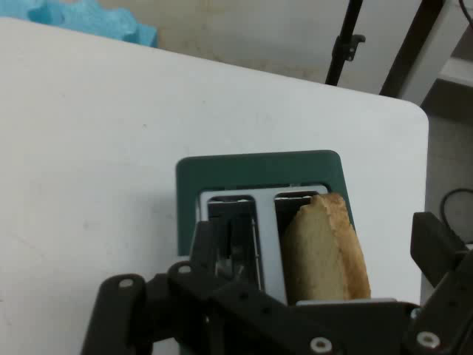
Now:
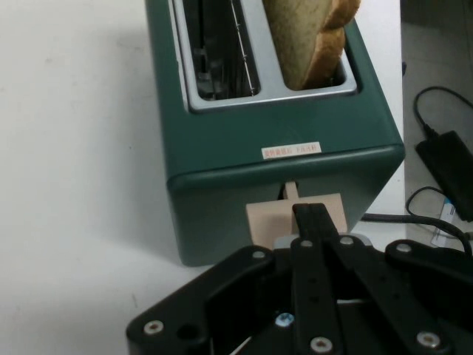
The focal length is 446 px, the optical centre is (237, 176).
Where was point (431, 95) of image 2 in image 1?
[458, 197]
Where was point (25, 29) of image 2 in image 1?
[68, 188]
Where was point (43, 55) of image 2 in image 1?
[82, 218]
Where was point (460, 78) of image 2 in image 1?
out of view
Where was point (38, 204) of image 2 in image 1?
out of view
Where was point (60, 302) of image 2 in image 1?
out of view
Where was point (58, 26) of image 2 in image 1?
[99, 187]
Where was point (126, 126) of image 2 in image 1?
hidden
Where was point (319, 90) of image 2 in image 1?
out of view
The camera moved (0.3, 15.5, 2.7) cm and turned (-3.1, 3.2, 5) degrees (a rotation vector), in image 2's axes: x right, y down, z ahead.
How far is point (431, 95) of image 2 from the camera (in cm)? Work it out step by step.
Same point in image 1: (458, 197)
Lens distortion: small
Without the rotation = (458, 197) rotated by (3.1, -3.2, -5) degrees = (428, 155)
Parallax in y = 155 - 95 = 60 px
Pixels from centre = 155 - 176 = -21 px
Depth = (focal length · move down - pixels from centre · move ahead) / parallax = (446 · 15.5 - (-21) · 2.7) / 60 = (6913 - (-56.7)) / 60 = 6969.7 / 60 = 116.2 cm
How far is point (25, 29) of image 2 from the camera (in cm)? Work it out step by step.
Same point in image 1: (68, 188)
Lens distortion: small
Without the rotation = (68, 188) rotated by (3.1, -3.2, -5) degrees = (40, 180)
Parallax in y = 180 - 29 = 151 px
Pixels from centre = 180 - 176 = 4 px
Depth = (focal length · move down - pixels from centre · move ahead) / parallax = (446 · 15.5 - 4 · 2.7) / 151 = (6913 - 10.8) / 151 = 6902.2 / 151 = 45.7 cm
